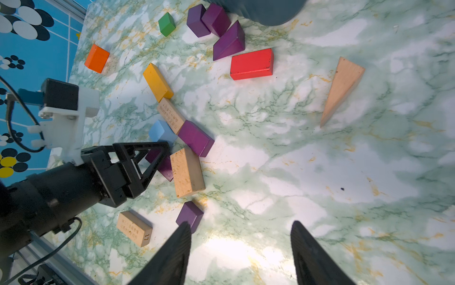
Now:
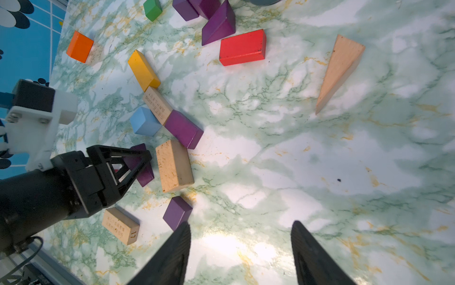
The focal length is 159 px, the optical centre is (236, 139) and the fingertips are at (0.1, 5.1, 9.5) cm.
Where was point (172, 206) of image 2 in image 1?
[185, 210]
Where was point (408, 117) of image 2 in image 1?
[406, 132]
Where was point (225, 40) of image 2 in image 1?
[236, 57]
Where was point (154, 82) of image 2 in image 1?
[168, 93]
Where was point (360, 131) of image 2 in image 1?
[362, 144]
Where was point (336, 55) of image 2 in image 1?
[338, 76]
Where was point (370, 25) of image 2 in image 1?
[370, 47]
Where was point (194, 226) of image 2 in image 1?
[205, 230]
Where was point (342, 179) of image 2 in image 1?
[345, 188]
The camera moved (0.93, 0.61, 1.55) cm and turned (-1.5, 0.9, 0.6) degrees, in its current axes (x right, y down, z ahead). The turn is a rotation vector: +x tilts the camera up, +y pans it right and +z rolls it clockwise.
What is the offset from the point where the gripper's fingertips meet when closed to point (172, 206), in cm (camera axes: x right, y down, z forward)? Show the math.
Same point in image 1: (185, 210)
Lens distortion: small, but non-square pixels can throw off triangulation
Depth ~ 21.0 cm
Right of the camera ~ -8.4 cm
Down from the camera ~ 8.3 cm
From the fingertips = (right, down, depth) - fingertips = (-8.4, 8.3, 21.0) - (0.1, 5.1, 9.5) = (-8.5, 3.2, 11.5) cm
Is that point where the fingertips would close? no
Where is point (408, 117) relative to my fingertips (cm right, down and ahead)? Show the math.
Same point in image 1: (406, 132)
Lens distortion: small
Corrected for the turn = (406, 132) rotated by (1.5, -0.9, -0.6) degrees = (401, 126)
Shift in y = 126 - 117 = 9 px, too small to triangulate
Depth ~ 14.0 cm
Right of the camera = (x - centre x) * depth / focal length = (408 - 236) * 14.0 / 159 = 15.1 cm
Down from the camera = (y - centre y) * depth / focal length = (117 - 139) * 14.0 / 159 = -1.9 cm
From the fingertips = (right, down, depth) - fingertips = (15.1, -1.9, 14.0) - (0.1, 5.1, 9.5) = (15.0, -7.0, 4.5) cm
Is that point where the fingertips would close? no
